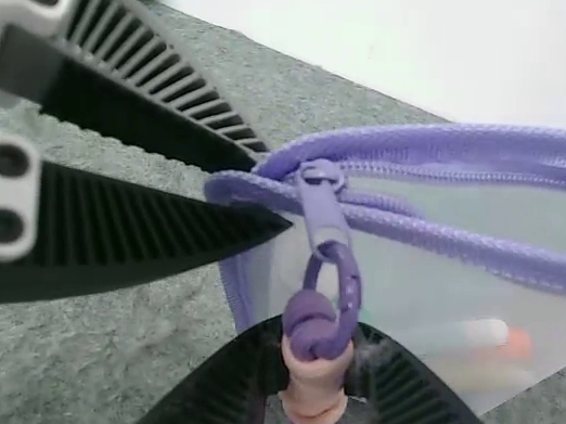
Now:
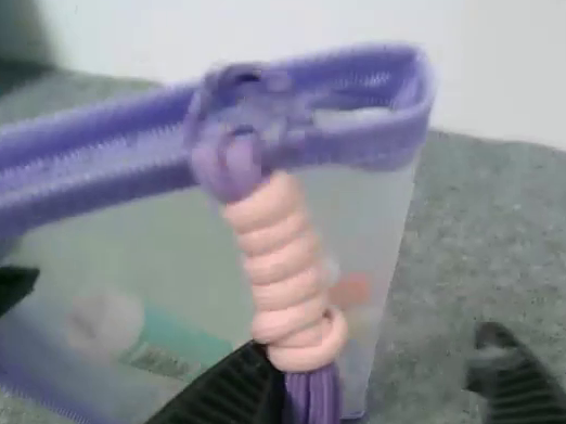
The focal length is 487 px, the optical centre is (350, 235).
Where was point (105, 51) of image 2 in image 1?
out of view
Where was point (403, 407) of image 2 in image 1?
hidden
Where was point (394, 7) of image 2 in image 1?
[487, 16]
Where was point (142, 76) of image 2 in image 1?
[234, 29]
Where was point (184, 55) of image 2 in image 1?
[278, 19]
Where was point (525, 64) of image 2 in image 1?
out of view
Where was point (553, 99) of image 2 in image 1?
out of view
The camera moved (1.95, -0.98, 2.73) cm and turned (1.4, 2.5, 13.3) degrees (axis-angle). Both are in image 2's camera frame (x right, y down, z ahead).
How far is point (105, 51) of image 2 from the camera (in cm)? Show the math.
In image 1: out of view, so can't triangulate
Depth by eye ~ 52.4 cm
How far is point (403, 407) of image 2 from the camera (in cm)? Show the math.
In image 1: hidden, so can't triangulate
Depth by eye ~ 28.0 cm
